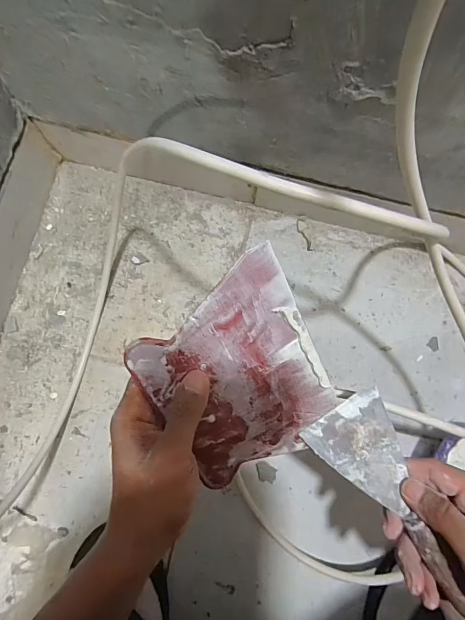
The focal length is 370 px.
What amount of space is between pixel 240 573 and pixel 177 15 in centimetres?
55.0

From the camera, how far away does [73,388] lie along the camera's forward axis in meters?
0.463

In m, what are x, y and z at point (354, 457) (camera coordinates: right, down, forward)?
(0.095, 0.115, 0.288)

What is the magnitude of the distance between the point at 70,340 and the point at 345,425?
360mm

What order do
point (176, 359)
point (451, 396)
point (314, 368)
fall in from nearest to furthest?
point (176, 359)
point (314, 368)
point (451, 396)

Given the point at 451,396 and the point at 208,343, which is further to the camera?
the point at 451,396

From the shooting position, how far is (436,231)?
232 millimetres

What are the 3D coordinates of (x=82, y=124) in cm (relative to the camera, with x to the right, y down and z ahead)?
(-17.7, -21.7, 43.4)

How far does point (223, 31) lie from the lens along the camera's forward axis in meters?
0.279

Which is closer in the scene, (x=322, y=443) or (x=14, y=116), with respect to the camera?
(x=322, y=443)

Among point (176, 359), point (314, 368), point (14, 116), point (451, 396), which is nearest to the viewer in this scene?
point (176, 359)

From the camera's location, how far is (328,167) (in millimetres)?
400

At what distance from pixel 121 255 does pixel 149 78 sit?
22.8cm

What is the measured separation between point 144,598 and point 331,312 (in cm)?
39.1

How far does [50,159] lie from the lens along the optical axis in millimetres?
503

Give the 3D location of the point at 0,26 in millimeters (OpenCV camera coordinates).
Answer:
(-204, -249, 325)

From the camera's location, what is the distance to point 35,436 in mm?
460

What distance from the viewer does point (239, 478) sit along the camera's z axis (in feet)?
1.455

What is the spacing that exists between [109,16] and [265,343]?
0.926 ft

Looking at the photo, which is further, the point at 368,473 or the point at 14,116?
the point at 14,116

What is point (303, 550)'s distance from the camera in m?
0.435

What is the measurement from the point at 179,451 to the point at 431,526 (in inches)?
7.38

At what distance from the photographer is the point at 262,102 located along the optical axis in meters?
0.339
